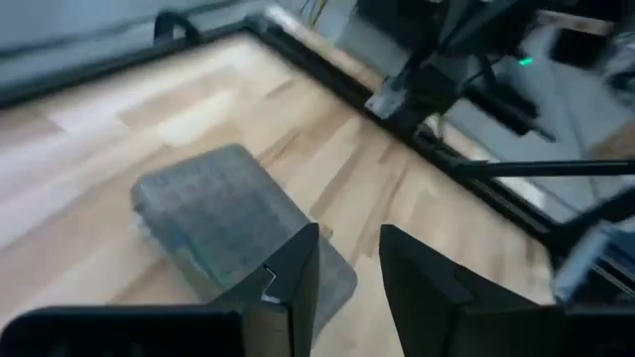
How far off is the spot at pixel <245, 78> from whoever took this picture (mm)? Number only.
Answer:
507
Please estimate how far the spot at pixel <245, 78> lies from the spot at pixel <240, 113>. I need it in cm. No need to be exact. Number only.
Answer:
8
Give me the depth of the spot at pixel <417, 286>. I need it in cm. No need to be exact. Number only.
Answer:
7
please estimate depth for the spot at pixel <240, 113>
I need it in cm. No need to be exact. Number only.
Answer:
46
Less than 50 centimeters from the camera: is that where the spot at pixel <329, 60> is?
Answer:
no
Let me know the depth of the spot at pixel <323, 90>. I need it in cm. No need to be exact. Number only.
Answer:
58
